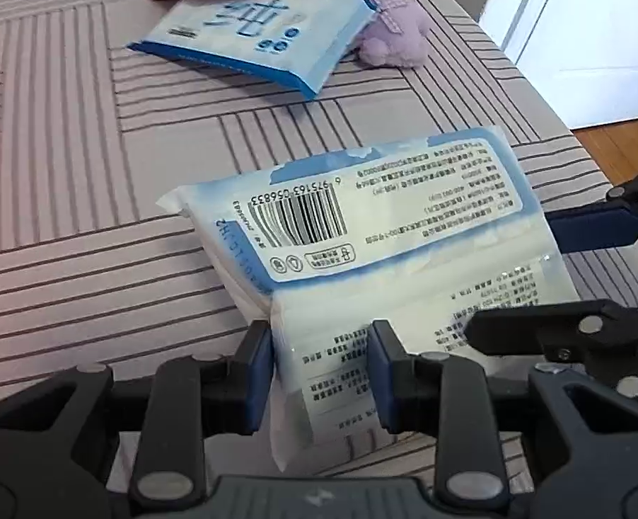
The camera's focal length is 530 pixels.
Which has more distance from the camera: point (536,387) or point (9,305)? Answer in a sentence.
Answer: Of point (9,305) and point (536,387), the one farther from the camera is point (9,305).
Which of point (490,233) or point (175,301) is the shorter distance from the camera? Answer in a sentence.
Answer: Between point (490,233) and point (175,301), the one closer to the camera is point (490,233).
Check if point (397,223) is closer to camera than point (283,356).
Answer: nope
Kindly provide the distance between point (397,223) and point (283,356). [inches] Answer in a sentence.
Answer: The distance of point (397,223) from point (283,356) is about 2.4 inches.
Please tell me the depth of point (292,297) as seen from the camera. [inches] Answer in a sentence.
Answer: The distance from the camera to point (292,297) is 6.3 inches.
